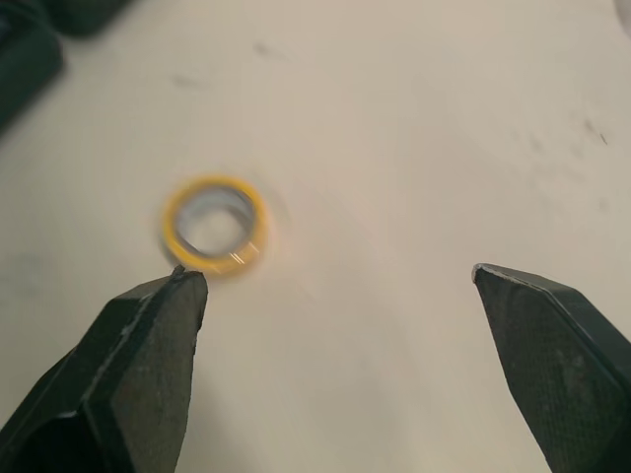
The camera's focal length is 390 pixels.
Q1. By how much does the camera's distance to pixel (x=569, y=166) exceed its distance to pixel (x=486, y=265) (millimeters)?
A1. 130 millimeters.

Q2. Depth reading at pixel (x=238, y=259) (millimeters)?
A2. 175 millimeters.

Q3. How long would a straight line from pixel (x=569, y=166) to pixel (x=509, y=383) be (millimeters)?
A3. 197 millimeters.

